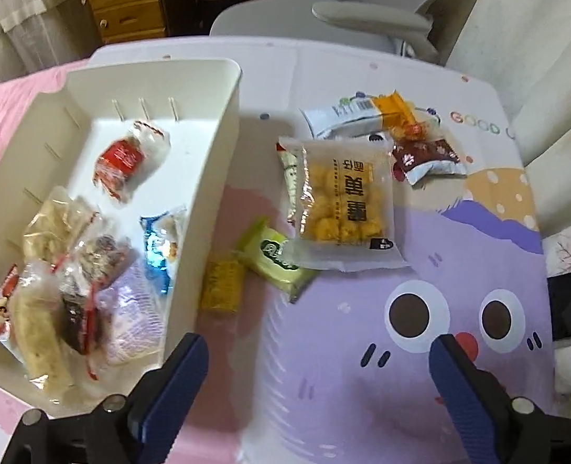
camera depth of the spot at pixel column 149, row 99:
31.6cm
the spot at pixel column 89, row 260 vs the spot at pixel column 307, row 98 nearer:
the spot at pixel column 89, row 260
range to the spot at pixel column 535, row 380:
24.0cm
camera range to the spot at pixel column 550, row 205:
30.4cm
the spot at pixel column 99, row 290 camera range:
22.2cm
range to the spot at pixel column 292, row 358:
25.2cm
